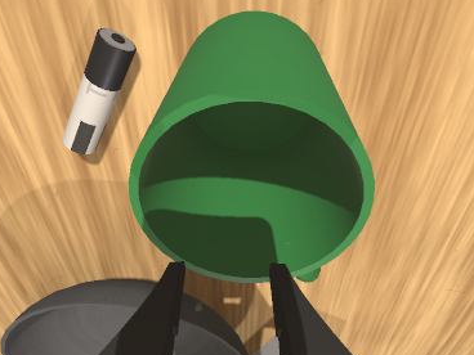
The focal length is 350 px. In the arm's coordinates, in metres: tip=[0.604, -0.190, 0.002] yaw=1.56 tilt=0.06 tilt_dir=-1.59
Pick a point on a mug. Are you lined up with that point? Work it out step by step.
Mug: at (251, 157)
Spot straight below the gripper: (238, 130)
Offset right in the image ≈ 0.007 m
Offset up in the image ≈ -0.013 m
Image right, in the arm's axes = (cos(yaw), sin(yaw)) = (cos(1.56), sin(1.56)) = (0.011, 1.000)
Image up, in the arm's axes = (-sin(yaw), cos(yaw)) = (-1.000, 0.011)
Move = offset right × image right + offset up × image up = 0.007 × (0.011, 1.000) + (-0.013) × (-1.000, 0.011) = (0.013, 0.007) m
Target = tip + move = (0.604, -0.190) + (0.013, 0.007) = (0.617, -0.183) m
Length of the move = √(0.013² + 0.007²) = 0.015 m
Lined up (within 0.02 m)? 0.015 < 0.02, so yes
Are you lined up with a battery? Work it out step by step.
Battery: at (98, 90)
Spot straight below the gripper: (238, 130)
Offset right in the image ≈ -0.068 m
Offset up in the image ≈ 0.025 m
Image right, in the arm's axes = (cos(yaw), sin(yaw)) = (cos(1.56), sin(1.56)) = (0.011, 1.000)
Image up, in the arm's axes = (-sin(yaw), cos(yaw)) = (-1.000, 0.011)
Move = offset right × image right + offset up × image up = -0.068 × (0.011, 1.000) + 0.025 × (-1.000, 0.011) = (-0.026, -0.068) m
Target = tip + move = (0.604, -0.190) + (-0.026, -0.068) = (0.578, -0.258) m
Length of the move = √((-0.026)² + (-0.068)²) = 0.073 m
Lined up (within 0.02 m)? 0.073 ≥ 0.02, so no
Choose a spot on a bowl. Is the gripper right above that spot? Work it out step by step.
Bowl: at (86, 331)
Spot straight below the gripper: (238, 130)
Offset right in the image ≈ -0.134 m
Offset up in the image ≈ -0.212 m
Image right, in the arm's axes = (cos(yaw), sin(yaw)) = (cos(1.56), sin(1.56)) = (0.011, 1.000)
Image up, in the arm's axes = (-sin(yaw), cos(yaw)) = (-1.000, 0.011)
Move = offset right × image right + offset up × image up = -0.134 × (0.011, 1.000) + (-0.212) × (-1.000, 0.011) = (0.211, -0.136) m
Target = tip + move = (0.604, -0.190) + (0.211, -0.136) = (0.815, -0.326) m
Length of the move = √(0.211² + (-0.136)²) = 0.251 m
Lined up (within 0.02 m)? 0.251 ≥ 0.02, so no
